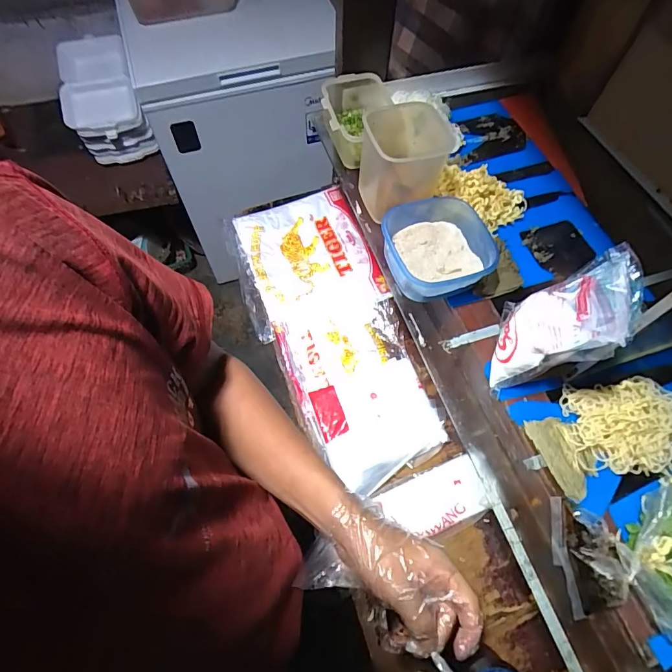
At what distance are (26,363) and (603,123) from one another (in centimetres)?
83.8

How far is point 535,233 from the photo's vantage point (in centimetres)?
57.0

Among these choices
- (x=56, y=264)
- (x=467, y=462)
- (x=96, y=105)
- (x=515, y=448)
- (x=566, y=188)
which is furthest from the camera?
(x=96, y=105)

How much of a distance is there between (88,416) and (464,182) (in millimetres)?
522

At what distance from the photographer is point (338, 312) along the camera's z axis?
2.105 feet

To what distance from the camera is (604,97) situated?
66.1 cm

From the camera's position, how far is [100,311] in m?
0.238

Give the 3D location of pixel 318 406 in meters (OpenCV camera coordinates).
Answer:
(-0.025, 0.099, 0.589)

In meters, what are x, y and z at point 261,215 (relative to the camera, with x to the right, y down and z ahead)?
(-0.133, -0.215, 0.744)

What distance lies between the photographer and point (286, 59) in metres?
1.035

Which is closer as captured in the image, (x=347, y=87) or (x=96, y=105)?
(x=347, y=87)

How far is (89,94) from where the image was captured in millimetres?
1115

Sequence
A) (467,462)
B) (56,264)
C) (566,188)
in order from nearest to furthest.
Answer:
(56,264) → (467,462) → (566,188)

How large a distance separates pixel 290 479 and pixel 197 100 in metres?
1.018

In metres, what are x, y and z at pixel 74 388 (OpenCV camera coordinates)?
(-0.131, 0.026, 0.209)

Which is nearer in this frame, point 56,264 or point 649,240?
point 56,264

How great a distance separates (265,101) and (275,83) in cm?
6.7

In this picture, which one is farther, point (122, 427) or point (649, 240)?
point (649, 240)

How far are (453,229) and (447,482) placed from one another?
0.326 m

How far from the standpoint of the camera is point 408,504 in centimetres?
53.0

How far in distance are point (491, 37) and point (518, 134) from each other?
38.2 cm

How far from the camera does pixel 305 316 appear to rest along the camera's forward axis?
2.093 ft

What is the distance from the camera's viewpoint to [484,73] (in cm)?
70.2
